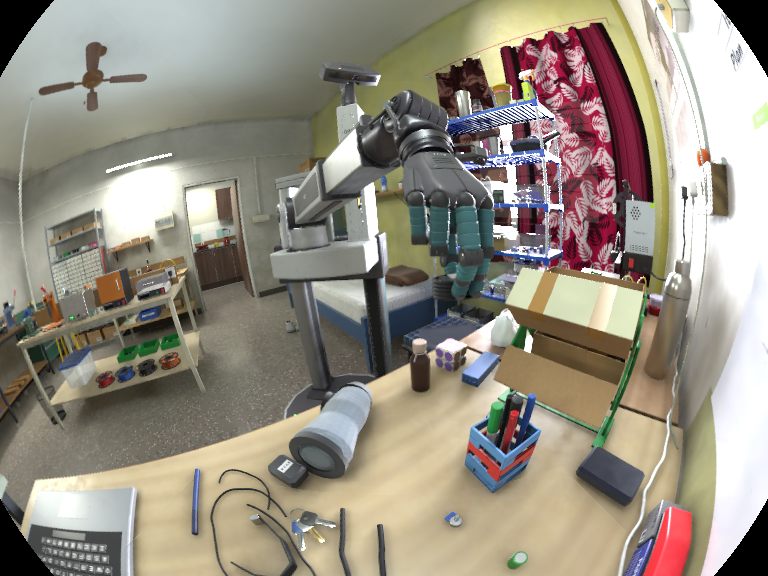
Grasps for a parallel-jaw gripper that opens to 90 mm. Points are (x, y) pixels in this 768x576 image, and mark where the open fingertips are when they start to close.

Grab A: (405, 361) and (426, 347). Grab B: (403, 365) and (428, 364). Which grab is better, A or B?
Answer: A

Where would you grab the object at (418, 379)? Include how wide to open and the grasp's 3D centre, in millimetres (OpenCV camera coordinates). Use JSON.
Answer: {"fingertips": [[407, 356], [431, 355]], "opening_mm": 47, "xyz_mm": [70, 135, 505]}

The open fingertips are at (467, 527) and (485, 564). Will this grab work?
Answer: No

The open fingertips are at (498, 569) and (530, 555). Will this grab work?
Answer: Yes

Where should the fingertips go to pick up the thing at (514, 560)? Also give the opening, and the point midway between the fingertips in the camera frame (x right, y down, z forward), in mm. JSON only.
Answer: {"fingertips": [[504, 553], [525, 571]], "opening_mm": 39, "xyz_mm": [148, 312, 154]}

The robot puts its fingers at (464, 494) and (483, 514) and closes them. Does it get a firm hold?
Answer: No

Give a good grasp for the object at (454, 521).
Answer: [[438, 505], [470, 535]]

